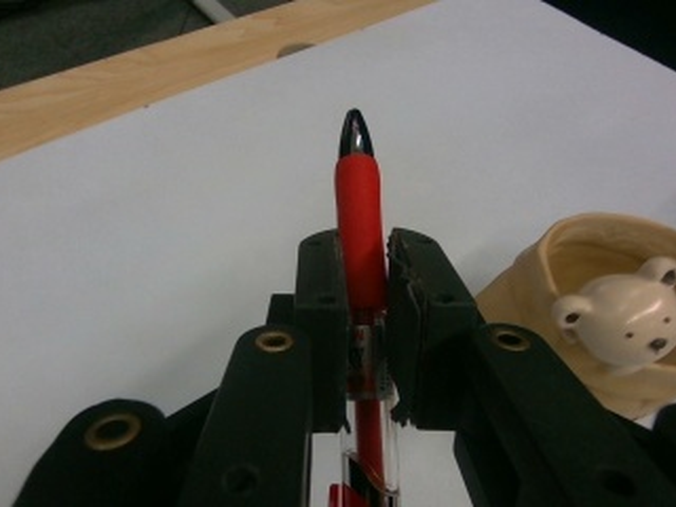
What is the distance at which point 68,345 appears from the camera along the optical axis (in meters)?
0.200

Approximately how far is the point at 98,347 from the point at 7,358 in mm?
37

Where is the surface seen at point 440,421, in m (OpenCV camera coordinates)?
(0.018, 0.029, 0.080)

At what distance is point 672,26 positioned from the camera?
0.717 m

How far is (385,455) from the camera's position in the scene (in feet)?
0.262

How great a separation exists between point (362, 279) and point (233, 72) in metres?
0.329

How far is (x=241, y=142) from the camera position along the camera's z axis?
0.293 metres

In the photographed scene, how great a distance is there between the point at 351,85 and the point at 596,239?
0.717 ft

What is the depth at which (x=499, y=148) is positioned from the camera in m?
0.323

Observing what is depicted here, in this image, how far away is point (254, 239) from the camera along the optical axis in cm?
24.9

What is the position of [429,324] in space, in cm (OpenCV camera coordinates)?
(1.5, 1.2, 7.6)

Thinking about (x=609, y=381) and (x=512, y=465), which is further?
(x=609, y=381)

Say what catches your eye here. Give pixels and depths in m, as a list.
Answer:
- red pen (360, 227): 0.095 m

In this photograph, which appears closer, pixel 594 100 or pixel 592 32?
pixel 594 100

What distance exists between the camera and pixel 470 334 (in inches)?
2.96

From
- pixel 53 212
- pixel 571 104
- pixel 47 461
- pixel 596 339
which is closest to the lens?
pixel 47 461

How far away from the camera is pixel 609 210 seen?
0.301 meters

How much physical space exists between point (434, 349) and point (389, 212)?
202 mm
